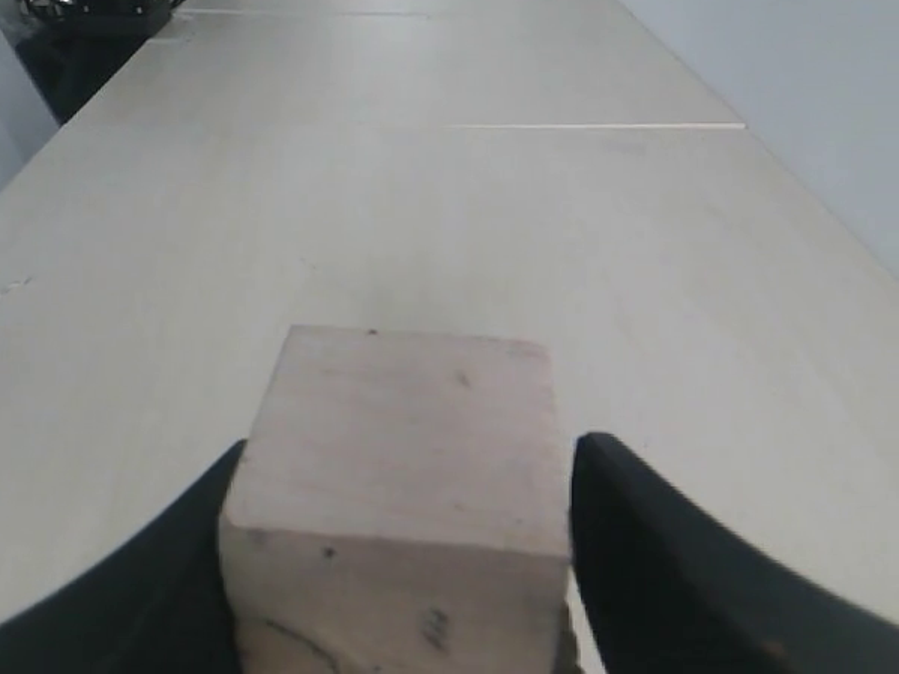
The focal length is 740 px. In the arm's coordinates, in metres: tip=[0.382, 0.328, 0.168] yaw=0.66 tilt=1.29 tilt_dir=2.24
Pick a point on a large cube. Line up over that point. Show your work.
Large cube: pixel (393, 539)
Spot straight below the gripper: (426, 493)
Gap right in the image ≈ -0.004 m
Gap up in the image ≈ -0.026 m
Image right, in the arm's axes = (cos(yaw), sin(yaw)) = (cos(0.66), sin(0.66)) = (0.790, 0.613)
Image up, in the arm's axes = (-sin(yaw), cos(yaw)) = (-0.613, 0.790)
Move = gap right × image right + gap up × image up = -0.004 × (0.790, 0.613) + (-0.026) × (-0.613, 0.790) = (0.013, -0.023) m
New position = tip + move = (0.382, 0.328) + (0.013, -0.023) = (0.395, 0.305) m
Length of the move = √(0.013² + (-0.023)²) = 0.026 m
Already lined up (within 0.02 m)? 0.026 ≥ 0.02, so no
